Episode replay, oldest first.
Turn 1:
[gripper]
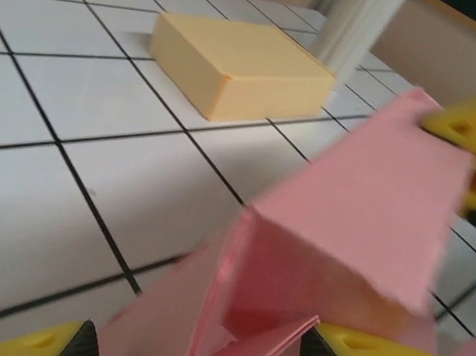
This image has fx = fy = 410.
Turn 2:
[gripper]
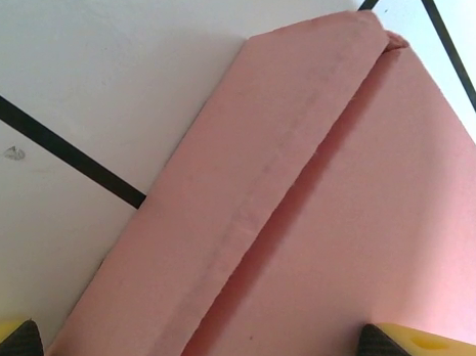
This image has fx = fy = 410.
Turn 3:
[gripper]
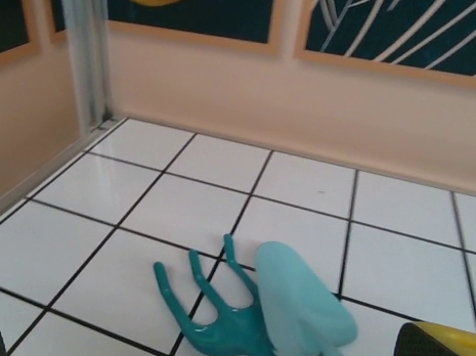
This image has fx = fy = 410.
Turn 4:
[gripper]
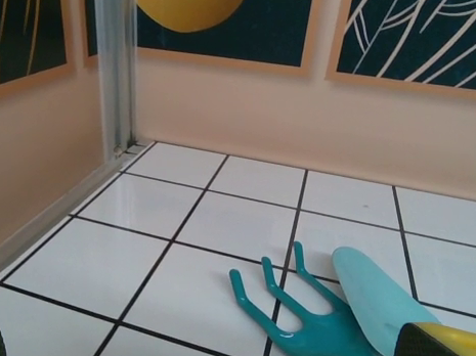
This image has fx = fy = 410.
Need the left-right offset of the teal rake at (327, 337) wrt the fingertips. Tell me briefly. Approximately 0.084 m to the right.
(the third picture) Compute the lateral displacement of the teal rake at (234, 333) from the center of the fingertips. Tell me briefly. Estimate: 0.026 m to the right.
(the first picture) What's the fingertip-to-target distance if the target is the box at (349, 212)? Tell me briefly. It measures 0.047 m.
